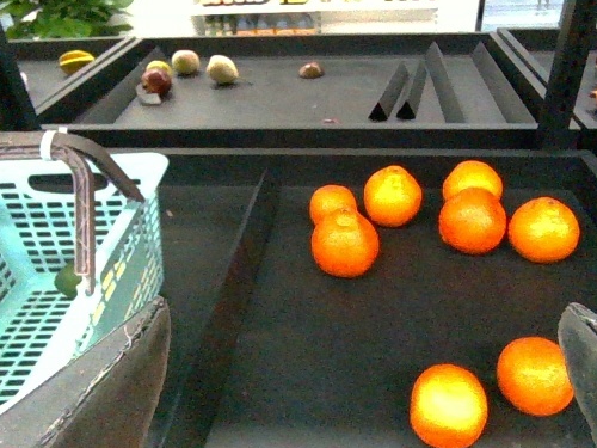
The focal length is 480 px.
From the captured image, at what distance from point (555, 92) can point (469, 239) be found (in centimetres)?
35.6

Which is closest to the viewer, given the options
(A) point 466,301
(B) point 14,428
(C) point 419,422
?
(B) point 14,428

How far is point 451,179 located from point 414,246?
13.6cm

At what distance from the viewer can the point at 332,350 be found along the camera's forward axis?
0.605 meters

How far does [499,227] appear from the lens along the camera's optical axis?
2.248 ft

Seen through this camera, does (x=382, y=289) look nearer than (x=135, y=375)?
No

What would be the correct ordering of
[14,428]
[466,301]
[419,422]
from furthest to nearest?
[466,301]
[419,422]
[14,428]

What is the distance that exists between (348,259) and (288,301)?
4.06 inches

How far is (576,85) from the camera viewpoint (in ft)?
2.633

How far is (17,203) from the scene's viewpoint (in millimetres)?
675

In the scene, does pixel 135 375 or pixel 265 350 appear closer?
pixel 135 375

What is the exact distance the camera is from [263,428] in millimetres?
528

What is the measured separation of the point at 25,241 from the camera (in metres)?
0.700

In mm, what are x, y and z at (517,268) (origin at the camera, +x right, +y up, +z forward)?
(327, -66, 692)

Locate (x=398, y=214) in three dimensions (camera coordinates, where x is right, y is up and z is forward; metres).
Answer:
(0.161, 0.016, 0.760)

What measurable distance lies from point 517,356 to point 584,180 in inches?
17.86

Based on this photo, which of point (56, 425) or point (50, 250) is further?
point (50, 250)

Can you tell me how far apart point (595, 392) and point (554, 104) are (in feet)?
2.893

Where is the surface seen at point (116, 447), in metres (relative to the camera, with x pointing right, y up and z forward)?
(-0.030, -0.037, 0.082)

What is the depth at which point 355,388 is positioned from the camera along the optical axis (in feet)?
1.824

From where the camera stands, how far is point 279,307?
0.672 m

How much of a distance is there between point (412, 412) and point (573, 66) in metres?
0.662

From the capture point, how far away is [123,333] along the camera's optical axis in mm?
86
